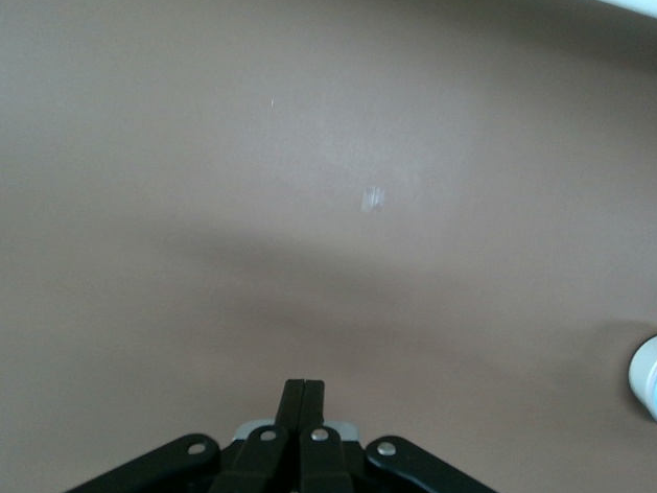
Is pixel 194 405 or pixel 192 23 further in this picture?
pixel 194 405

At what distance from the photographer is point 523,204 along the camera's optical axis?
18.55 inches

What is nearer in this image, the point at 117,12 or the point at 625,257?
the point at 117,12

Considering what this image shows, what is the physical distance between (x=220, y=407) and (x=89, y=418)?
17.0 centimetres

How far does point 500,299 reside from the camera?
48.8 centimetres

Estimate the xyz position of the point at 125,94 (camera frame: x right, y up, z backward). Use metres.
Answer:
(-0.228, 0.171, -0.453)

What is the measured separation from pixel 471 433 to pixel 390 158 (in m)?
0.363

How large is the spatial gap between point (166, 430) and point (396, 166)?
0.438 meters

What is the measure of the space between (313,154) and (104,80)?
0.247 metres

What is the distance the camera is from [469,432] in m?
0.514

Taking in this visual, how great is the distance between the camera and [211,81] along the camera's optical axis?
45.1cm

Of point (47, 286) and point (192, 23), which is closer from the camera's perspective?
point (192, 23)

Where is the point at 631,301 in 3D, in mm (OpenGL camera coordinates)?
(370, -67, -488)

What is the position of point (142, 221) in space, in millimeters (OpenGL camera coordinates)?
(-218, 29, -474)

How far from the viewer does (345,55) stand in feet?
1.468

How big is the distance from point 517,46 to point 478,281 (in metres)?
0.268

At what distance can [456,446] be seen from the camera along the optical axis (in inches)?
20.33

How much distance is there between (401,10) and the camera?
44.0 centimetres

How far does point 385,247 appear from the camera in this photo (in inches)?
18.83

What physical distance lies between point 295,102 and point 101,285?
0.317m

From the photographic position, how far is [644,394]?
0.472 meters
